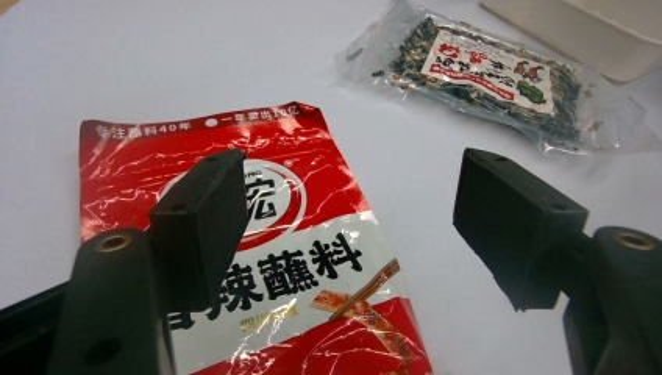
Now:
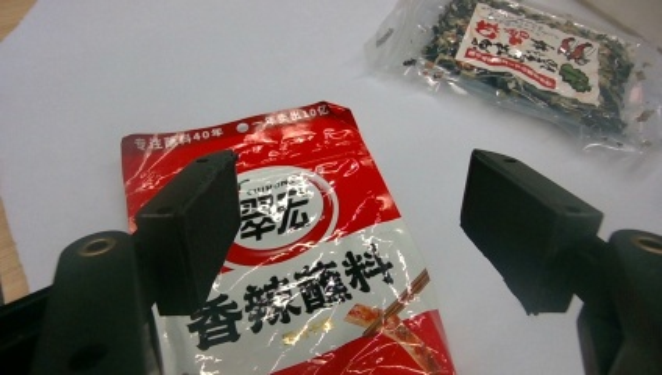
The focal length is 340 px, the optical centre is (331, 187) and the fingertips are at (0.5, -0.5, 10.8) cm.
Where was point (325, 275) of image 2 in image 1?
[291, 263]
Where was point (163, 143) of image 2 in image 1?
[126, 133]
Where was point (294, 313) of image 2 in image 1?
[255, 299]
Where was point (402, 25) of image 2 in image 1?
[370, 45]
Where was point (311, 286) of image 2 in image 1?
[275, 274]
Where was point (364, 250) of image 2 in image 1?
[332, 239]
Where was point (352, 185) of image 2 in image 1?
[320, 179]
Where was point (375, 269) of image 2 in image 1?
[343, 257]
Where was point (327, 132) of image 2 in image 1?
[296, 130]
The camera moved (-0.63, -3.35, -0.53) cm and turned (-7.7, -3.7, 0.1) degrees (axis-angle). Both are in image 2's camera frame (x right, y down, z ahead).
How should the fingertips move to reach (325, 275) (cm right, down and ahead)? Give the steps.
Same point in image 1: (291, 263)
Lens distortion: small
Without the rotation = (291, 263) rotated by (7.7, 3.7, -0.1) degrees = (314, 216)
Parallax in y = 216 - 275 = -59 px
Pixels from centre = 216 - 187 = 29 px
Depth = (focal length × move down - pixels from centre × move ahead) / parallax = (340 × (-3.35) - 29 × (-0.53)) / (-59) = (-1139 - (-15.37)) / (-59) = -1123.63 / (-59) = 19.0 cm
Right of the camera = (x - centre x) × depth / focal length = (325 - 331) × 19.0 / 340 = -0.3 cm
Down from the camera = (y - centre y) × depth / focal length = (275 - 187) × 19.0 / 340 = 4.9 cm
Offset = (right, down, depth) - fingertips = (-0.3, 4.9, 19.0) - (0.5, -0.5, 10.8) = (-0.8, 5.4, 8.2) cm
If I closed now, would that point be between the fingertips? no
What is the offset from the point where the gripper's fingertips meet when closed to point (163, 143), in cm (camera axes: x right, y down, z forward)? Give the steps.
Same point in image 1: (126, 133)
Lens distortion: small
Without the rotation = (126, 133) rotated by (7.7, 3.7, -0.1) degrees = (149, 88)
Parallax in y = 88 - 143 = -55 px
Pixels from centre = 88 - 187 = -99 px
Depth = (focal length × move down - pixels from centre × move ahead) / parallax = (340 × (-3.35) - (-99) × (-0.53)) / (-55) = (-1139 - 52.47) / (-55) = -1191.47 / (-55) = 21.7 cm
Right of the camera = (x - centre x) × depth / focal length = (163 - 331) × 21.7 / 340 = -10.7 cm
Down from the camera = (y - centre y) × depth / focal length = (143 - 187) × 21.7 / 340 = -2.8 cm
Offset = (right, down, depth) - fingertips = (-10.7, -2.8, 21.7) - (0.5, -0.5, 10.8) = (-11.2, -2.3, 10.9) cm
If I closed now, would that point be between the fingertips? no
